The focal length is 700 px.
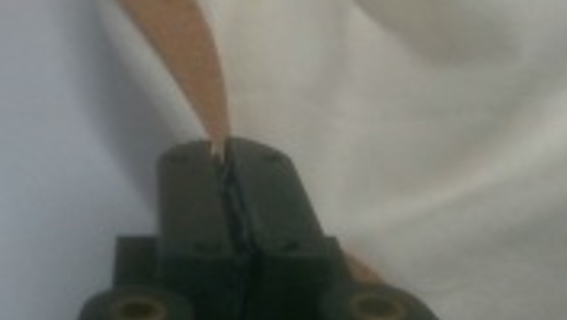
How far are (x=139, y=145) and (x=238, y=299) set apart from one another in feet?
0.16

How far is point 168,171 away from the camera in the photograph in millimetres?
91

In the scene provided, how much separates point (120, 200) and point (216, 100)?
29mm

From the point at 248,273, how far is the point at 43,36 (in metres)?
0.08

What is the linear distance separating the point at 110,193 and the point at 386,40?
0.06 m

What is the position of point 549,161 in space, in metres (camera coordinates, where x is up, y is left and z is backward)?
(0.000, -0.041, -0.120)

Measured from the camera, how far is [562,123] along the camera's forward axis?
12.6 centimetres

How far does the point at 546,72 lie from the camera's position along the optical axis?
0.13 metres

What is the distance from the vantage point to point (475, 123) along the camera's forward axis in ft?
0.40

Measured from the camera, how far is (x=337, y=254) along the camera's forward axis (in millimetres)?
83

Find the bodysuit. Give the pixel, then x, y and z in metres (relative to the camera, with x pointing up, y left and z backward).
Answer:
(517,88), at (0.012, -0.039, -0.127)

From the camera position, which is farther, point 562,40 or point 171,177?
point 562,40

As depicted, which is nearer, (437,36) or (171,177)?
(171,177)

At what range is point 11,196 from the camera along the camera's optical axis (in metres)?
0.12

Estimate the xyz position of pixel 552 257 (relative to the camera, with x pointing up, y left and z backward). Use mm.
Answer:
(-15, -40, -115)

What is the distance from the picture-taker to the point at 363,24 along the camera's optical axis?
134 mm

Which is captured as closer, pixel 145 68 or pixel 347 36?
pixel 145 68

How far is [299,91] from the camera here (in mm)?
118
